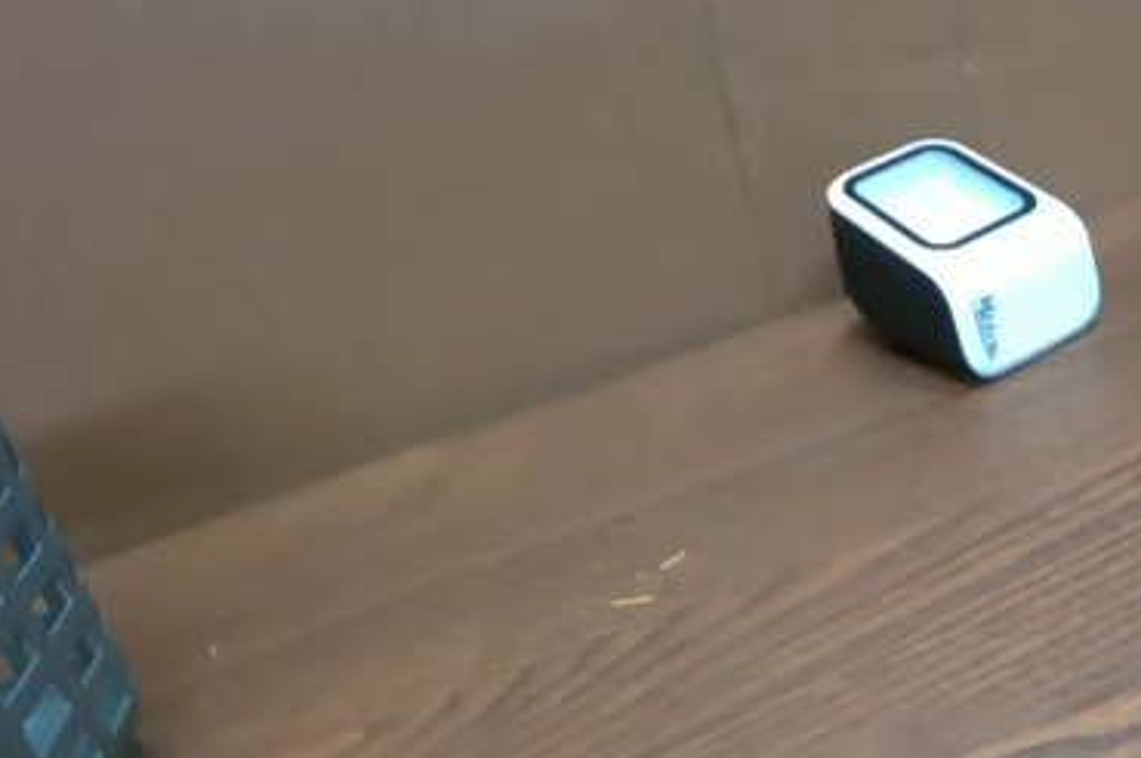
Input: how long the white barcode scanner at pixel (963, 248) in real life
I need it in meters.
Output: 0.146 m
Input: What does the white barcode scanner at pixel (963, 248) measure across (meters)?
Output: 0.100 m
